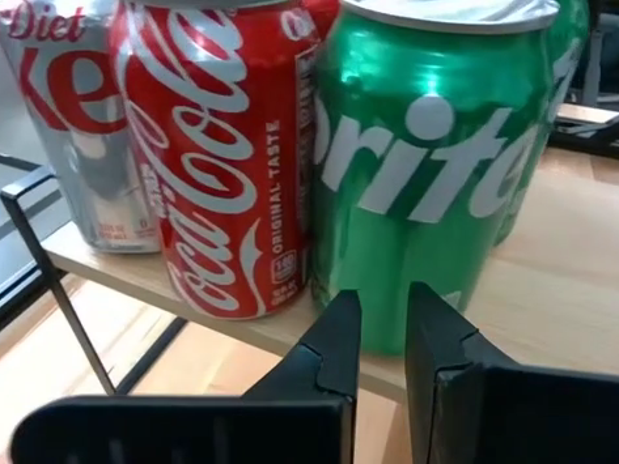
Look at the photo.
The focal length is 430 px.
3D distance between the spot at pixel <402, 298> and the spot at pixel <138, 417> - 11.1 cm.
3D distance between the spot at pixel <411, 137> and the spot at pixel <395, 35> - 2.4 cm.
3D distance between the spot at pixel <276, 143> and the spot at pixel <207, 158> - 2.2 cm.
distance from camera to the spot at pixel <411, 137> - 10.4 cm.
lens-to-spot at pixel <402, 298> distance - 14.0 cm.
